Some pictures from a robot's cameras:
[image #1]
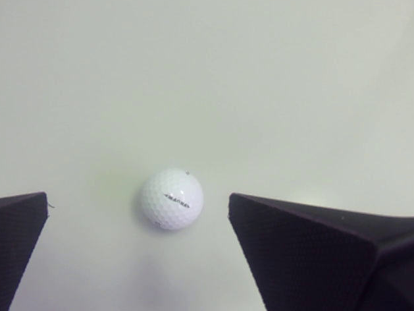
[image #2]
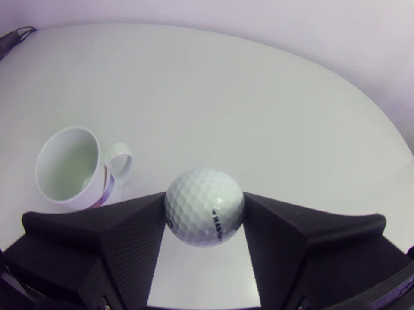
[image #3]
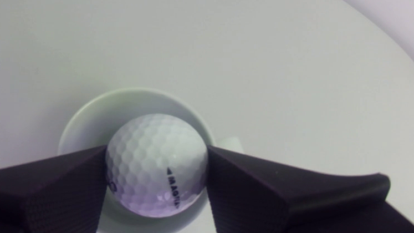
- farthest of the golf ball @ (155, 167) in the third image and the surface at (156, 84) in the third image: The surface at (156, 84) in the third image.
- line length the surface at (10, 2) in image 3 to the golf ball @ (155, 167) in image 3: 12.8 in.
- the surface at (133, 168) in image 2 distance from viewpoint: 10.3 in.
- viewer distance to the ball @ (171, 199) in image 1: 7.7 in.
